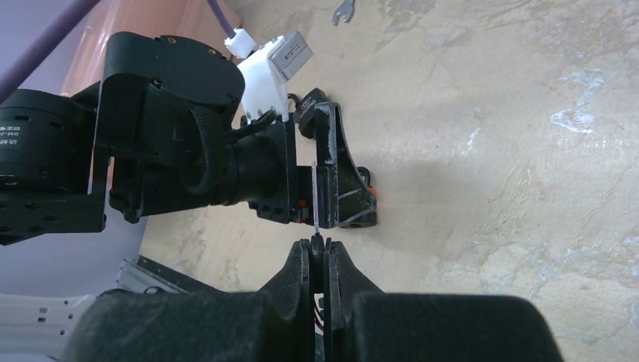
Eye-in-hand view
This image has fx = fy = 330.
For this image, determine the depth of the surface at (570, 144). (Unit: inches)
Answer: 10.8 inches.
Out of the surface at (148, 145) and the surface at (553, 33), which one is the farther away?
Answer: The surface at (553, 33).
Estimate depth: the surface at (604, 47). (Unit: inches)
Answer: 10.9 inches.
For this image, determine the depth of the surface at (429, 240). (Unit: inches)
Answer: 12.9 inches.
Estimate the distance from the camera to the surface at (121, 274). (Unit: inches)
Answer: 28.4 inches.
